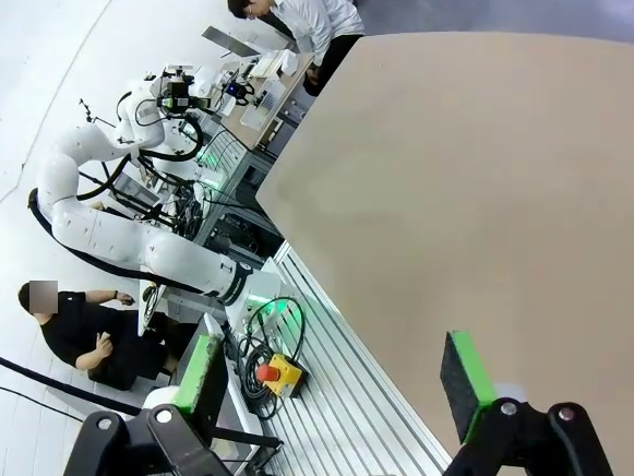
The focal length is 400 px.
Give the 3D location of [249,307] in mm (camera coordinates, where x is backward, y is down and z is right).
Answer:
(-1072, 192, -187)

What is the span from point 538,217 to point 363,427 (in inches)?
19.52

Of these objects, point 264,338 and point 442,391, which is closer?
point 442,391

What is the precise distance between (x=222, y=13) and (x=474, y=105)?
369.7 centimetres

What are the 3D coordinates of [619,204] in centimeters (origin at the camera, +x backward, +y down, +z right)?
(-35.5, -3.7, 34.4)

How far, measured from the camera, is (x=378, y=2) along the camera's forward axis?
3.53 meters

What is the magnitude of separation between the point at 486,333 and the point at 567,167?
0.24 meters

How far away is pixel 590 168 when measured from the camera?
1.311ft

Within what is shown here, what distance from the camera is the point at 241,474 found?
0.82 metres

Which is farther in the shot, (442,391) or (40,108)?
(40,108)

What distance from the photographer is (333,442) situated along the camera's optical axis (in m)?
0.73

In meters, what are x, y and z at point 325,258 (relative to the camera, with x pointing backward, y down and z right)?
(-0.766, 0.039, 0.017)

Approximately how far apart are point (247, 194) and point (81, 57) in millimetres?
2442

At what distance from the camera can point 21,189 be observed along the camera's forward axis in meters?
3.39

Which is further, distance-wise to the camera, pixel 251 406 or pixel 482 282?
pixel 251 406

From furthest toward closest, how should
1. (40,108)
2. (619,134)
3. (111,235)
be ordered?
(40,108)
(111,235)
(619,134)

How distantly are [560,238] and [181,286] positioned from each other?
89.6cm

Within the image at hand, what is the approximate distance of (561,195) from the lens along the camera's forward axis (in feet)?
1.39

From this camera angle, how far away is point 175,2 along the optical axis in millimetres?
3244

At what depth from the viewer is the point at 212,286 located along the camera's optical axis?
102.0 cm

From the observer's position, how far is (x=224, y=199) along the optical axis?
2169 millimetres

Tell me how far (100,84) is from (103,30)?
562mm

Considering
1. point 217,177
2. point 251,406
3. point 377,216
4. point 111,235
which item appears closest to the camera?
point 377,216
